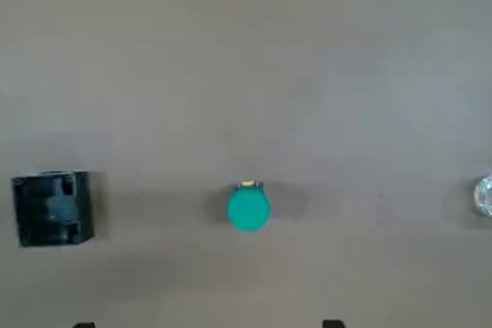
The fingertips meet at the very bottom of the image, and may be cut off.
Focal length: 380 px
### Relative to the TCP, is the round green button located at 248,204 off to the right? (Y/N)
Y.

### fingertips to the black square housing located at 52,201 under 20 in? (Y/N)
Y.

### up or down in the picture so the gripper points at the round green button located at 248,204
up

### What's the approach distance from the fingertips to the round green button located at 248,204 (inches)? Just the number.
7.4

